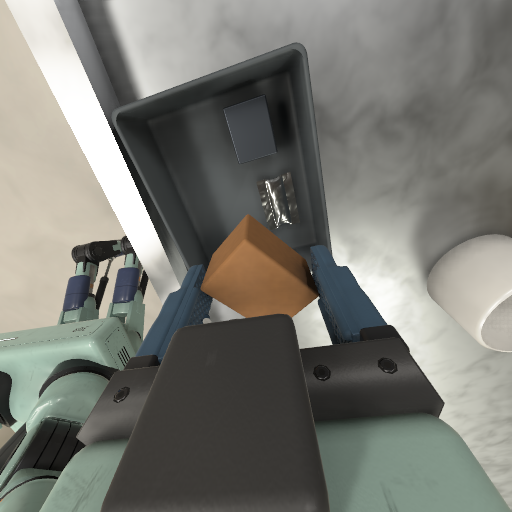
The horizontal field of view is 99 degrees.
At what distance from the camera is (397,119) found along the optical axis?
10.12 inches

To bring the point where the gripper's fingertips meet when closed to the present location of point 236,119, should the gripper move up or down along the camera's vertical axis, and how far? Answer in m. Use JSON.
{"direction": "up", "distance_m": 0.151}

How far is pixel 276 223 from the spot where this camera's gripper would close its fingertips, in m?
0.16

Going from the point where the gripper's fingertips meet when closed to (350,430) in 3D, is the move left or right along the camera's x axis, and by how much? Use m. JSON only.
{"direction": "right", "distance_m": 0.019}

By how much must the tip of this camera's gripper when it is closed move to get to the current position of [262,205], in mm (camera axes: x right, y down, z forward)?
(7, -80, 140)

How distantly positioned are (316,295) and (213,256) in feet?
0.25

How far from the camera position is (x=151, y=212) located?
0.28 metres

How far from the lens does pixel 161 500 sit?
0.03 metres

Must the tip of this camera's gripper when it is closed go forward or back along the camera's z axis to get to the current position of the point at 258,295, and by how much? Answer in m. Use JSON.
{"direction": "back", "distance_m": 0.024}

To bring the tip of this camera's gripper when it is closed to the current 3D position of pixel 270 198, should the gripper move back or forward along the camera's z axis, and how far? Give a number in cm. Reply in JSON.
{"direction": "forward", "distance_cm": 13.3}

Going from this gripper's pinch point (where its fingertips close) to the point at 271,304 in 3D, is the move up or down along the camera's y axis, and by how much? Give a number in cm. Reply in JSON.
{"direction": "down", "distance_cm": 1.9}

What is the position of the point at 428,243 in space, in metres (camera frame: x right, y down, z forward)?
(0.265, -0.019, 0.335)

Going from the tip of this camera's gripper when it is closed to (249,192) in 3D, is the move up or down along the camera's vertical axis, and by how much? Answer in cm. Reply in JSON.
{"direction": "up", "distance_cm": 9.7}

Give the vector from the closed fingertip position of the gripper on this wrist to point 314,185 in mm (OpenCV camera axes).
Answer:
(65, -92, 92)

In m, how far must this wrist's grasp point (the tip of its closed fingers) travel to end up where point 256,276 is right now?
0.03

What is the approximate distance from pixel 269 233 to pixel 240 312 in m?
0.06

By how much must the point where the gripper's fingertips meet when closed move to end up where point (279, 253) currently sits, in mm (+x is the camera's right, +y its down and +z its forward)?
(13, -13, -20)

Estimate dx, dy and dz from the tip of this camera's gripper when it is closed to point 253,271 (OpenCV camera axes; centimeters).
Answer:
(-0.4, -0.2, -3.2)

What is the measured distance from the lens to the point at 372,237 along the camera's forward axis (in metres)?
0.33

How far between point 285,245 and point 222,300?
2.38 inches
